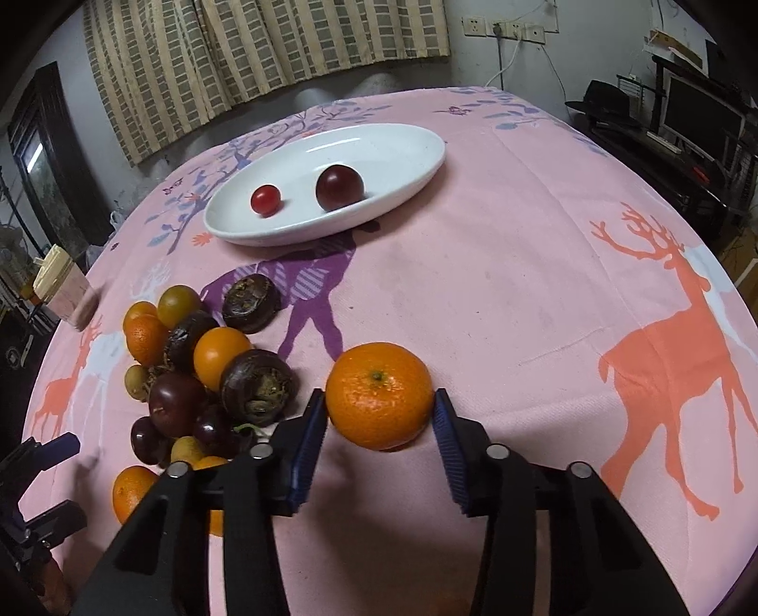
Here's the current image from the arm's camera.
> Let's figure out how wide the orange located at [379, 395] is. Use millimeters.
43 millimeters.
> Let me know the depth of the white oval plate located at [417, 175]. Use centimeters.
19.7 centimeters.
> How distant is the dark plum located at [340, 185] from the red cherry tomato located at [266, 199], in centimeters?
8.5 centimeters.
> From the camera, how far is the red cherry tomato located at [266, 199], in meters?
0.244 meters.
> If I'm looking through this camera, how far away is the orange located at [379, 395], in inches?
4.1 inches.
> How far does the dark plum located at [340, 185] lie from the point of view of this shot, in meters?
0.210 meters.
